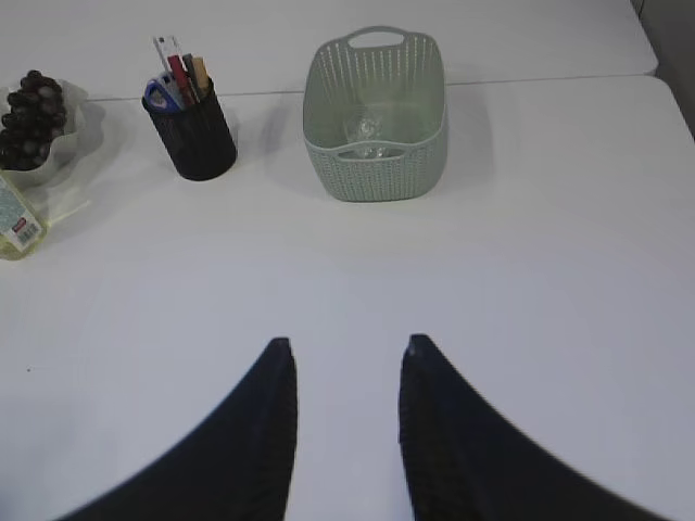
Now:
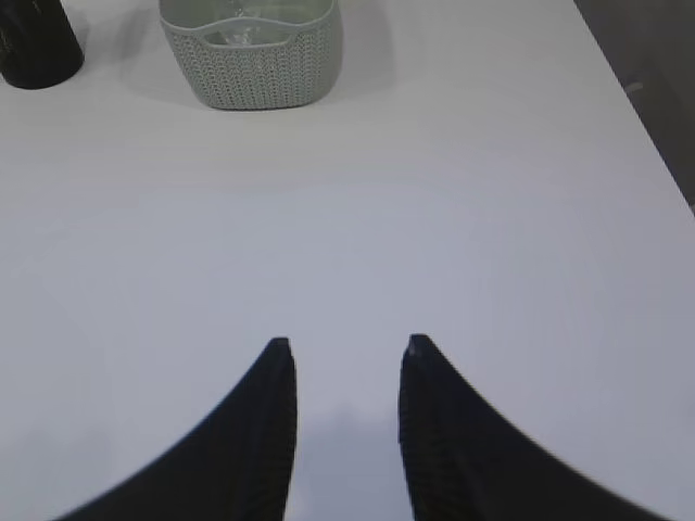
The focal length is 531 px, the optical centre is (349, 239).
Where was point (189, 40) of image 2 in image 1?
[326, 156]
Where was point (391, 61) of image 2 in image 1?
[491, 155]
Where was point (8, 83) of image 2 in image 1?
[179, 174]
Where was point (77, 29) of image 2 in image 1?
[232, 131]
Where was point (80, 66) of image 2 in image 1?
[234, 161]
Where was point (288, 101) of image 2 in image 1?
[401, 195]
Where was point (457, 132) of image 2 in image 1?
[550, 227]
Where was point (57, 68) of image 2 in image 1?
[218, 165]
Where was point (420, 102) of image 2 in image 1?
[517, 196]
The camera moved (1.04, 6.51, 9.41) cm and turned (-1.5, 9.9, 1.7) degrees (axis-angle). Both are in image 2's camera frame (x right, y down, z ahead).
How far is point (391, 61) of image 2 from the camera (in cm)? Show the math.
Same point in image 1: (491, 155)
Lens distortion: small
Corrected for the turn = (491, 155) rotated by (1.5, -9.9, -1.7) degrees = (394, 141)
Disparity in y = 141 - 61 = 80 px
Pixels from centre = 141 - 239 = -98 px
Depth = (focal length × move down - pixels from centre × move ahead) / disparity = (531 × 6.51 - (-98) × 9.41) / 80 = (3456.81 - (-922.18)) / 80 = 4378.99 / 80 = 54.7 cm
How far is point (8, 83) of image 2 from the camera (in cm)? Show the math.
Same point in image 1: (179, 174)
Lens distortion: small
Corrected for the turn = (179, 174) rotated by (1.5, -9.9, -1.7) degrees = (68, 161)
Disparity in y = 161 - 83 = 78 px
Pixels from centre = 161 - 239 = -78 px
Depth = (focal length × move down - pixels from centre × move ahead) / disparity = (531 × 6.51 - (-78) × 9.41) / 78 = (3456.81 - (-733.98)) / 78 = 4190.79 / 78 = 53.7 cm
